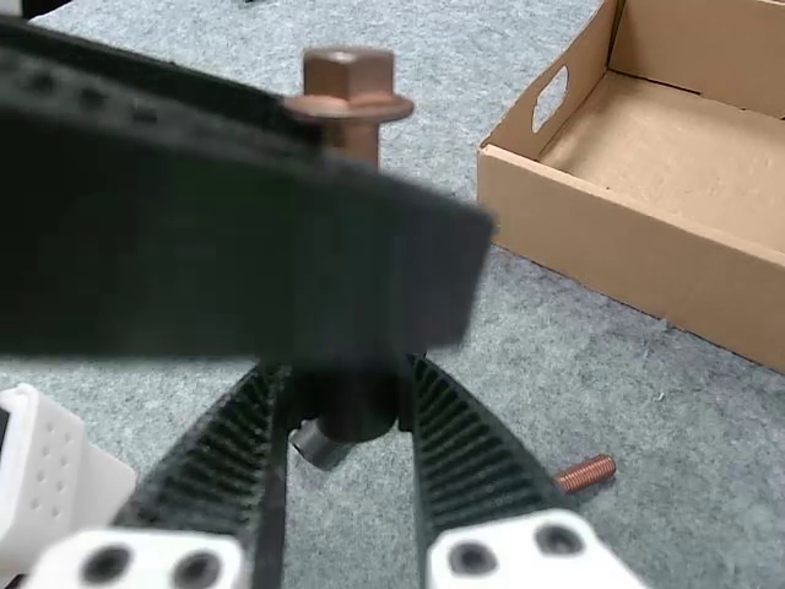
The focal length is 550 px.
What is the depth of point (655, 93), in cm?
37.4
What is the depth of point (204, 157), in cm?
6.6
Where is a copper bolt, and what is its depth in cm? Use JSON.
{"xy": [350, 97], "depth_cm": 9.2}
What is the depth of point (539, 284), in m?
0.29
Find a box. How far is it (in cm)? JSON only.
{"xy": [626, 144], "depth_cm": 35.0}
